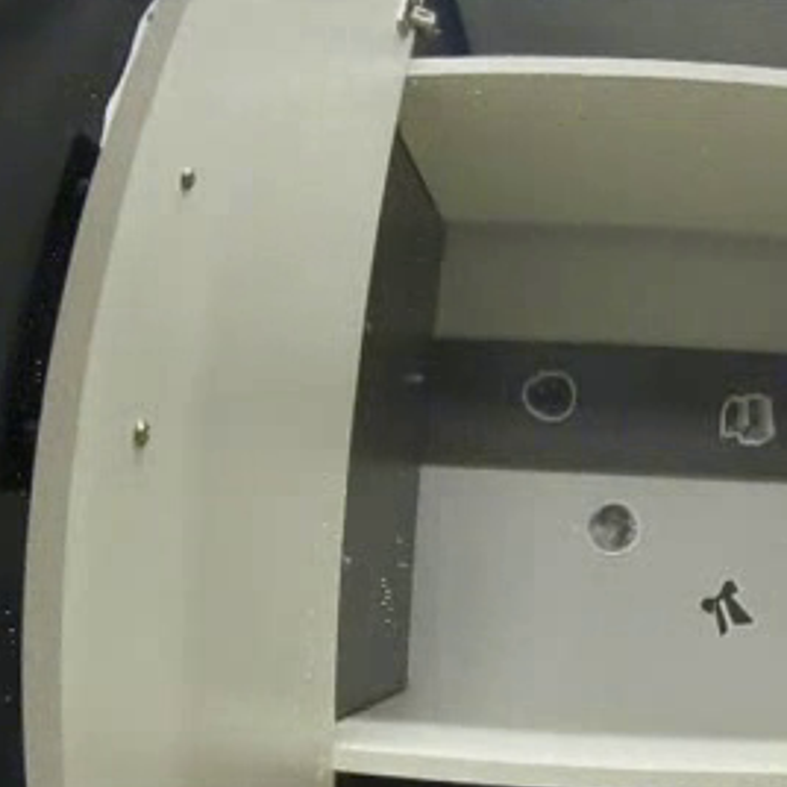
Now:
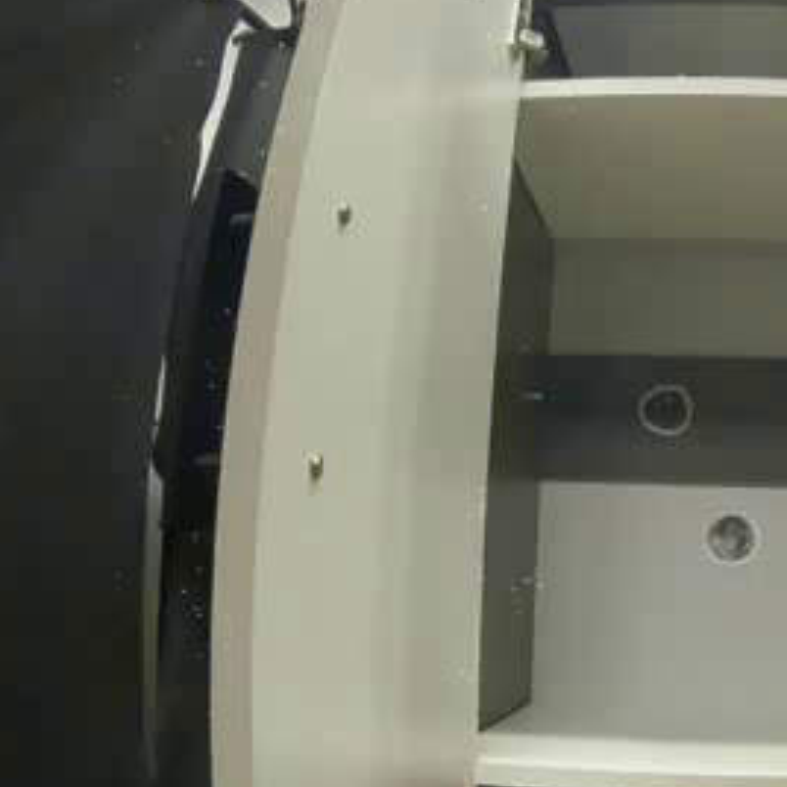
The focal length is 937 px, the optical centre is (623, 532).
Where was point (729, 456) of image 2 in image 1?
[613, 444]
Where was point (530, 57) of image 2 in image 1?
[421, 33]
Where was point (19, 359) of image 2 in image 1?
out of view
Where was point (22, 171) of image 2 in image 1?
out of view
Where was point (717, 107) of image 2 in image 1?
[610, 87]
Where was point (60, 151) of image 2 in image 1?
out of view
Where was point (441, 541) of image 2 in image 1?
[293, 522]
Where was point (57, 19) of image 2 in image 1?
out of view
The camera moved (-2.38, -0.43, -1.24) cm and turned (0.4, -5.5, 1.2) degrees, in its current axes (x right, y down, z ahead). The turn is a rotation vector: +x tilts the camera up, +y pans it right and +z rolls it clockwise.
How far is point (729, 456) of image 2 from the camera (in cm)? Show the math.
Same point in image 1: (613, 444)
Lens distortion: too large to triangulate
Estimated depth ~ 74.0 cm
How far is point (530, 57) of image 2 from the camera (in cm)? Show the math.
Same point in image 1: (421, 33)
Lens distortion: too large to triangulate
Estimated depth ~ 53.6 cm
